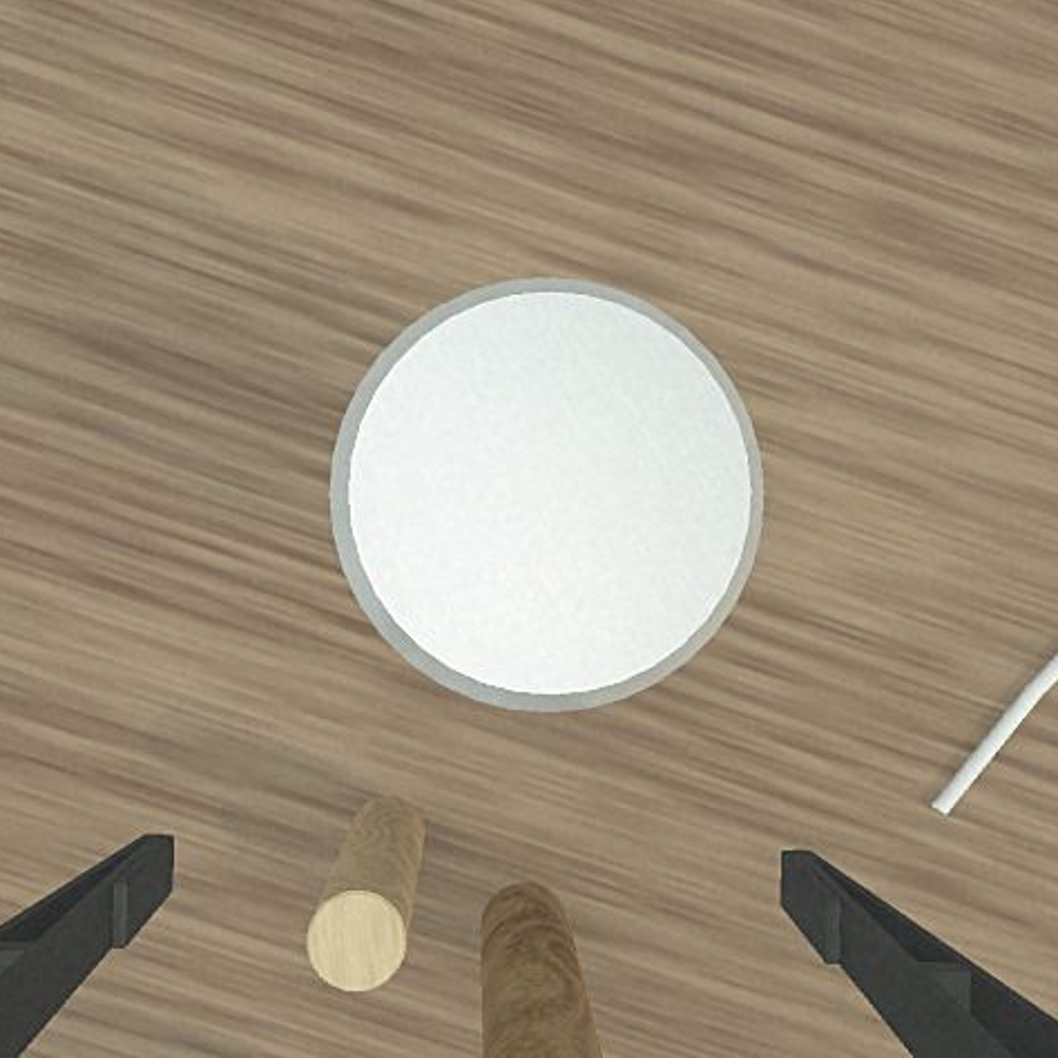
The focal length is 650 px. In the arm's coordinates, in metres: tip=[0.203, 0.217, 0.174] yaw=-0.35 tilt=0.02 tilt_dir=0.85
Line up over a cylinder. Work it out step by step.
Cylinder: pixel (369, 898)
Going straight down, the gripper lands at: (476, 700)
Gap right in the image ≈ -0.024 m
Gap up in the image ≈ -0.033 m
Image right, in the arm's axes = (cos(yaw), sin(yaw)) = (cos(-0.35), sin(-0.35)) = (0.939, -0.343)
Image up, in the arm's axes = (-sin(yaw), cos(yaw)) = (0.343, 0.939)
Move = gap right × image right + gap up × image up = -0.024 × (0.939, -0.343) + (-0.033) × (0.343, 0.939) = (-0.034, -0.023) m
New position = tip + move = (0.203, 0.217) + (-0.034, -0.023) = (0.169, 0.194) m
Length of the move = √((-0.034)² + (-0.023)²) = 0.041 m
Lined up before moving (within 0.02 m)? 0.041 ≥ 0.02, so no
